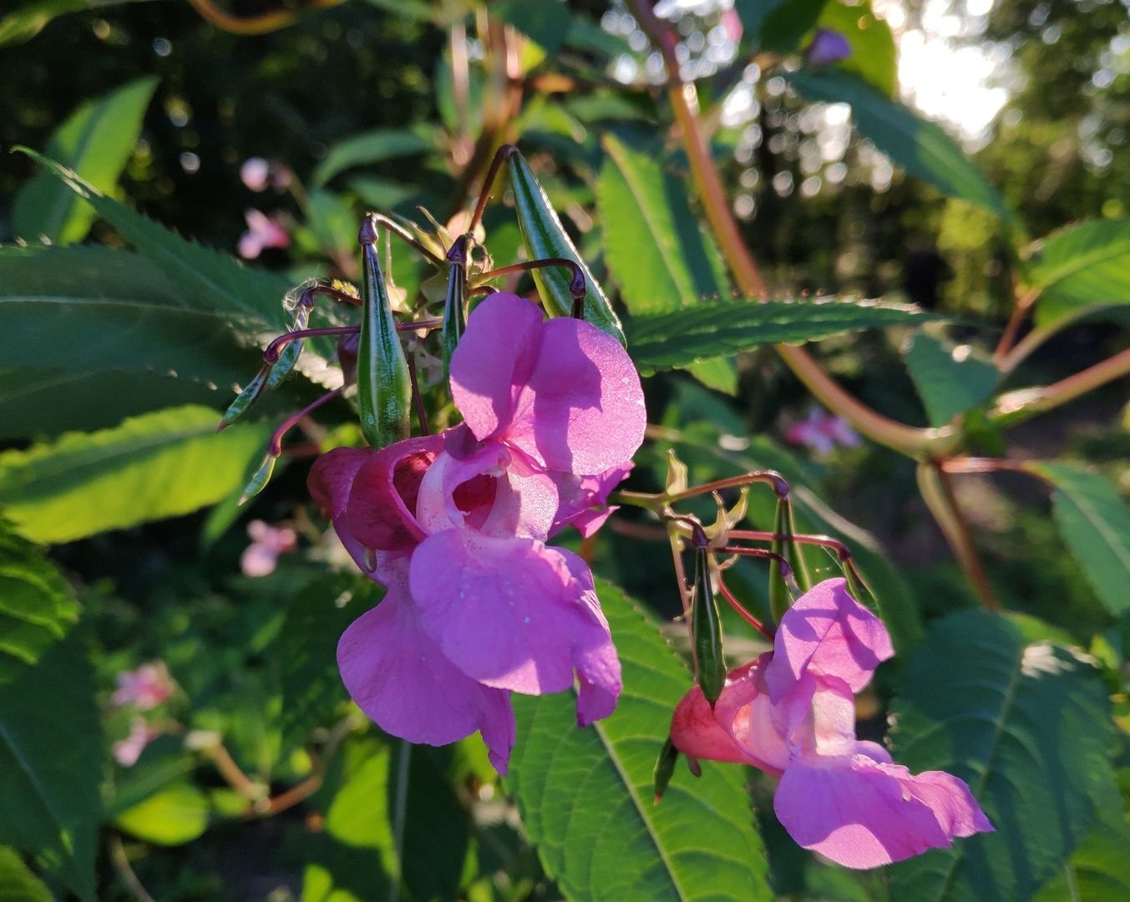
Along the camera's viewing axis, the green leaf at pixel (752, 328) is 12.8 centimeters out.
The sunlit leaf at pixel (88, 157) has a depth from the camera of 23.6 centimeters.
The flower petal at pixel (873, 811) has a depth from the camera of 10.1 centimeters.
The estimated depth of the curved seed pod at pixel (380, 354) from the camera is 9.4 centimeters.
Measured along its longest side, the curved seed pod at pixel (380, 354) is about 2.1 centimeters.
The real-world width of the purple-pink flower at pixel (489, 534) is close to 2.7 centimeters.
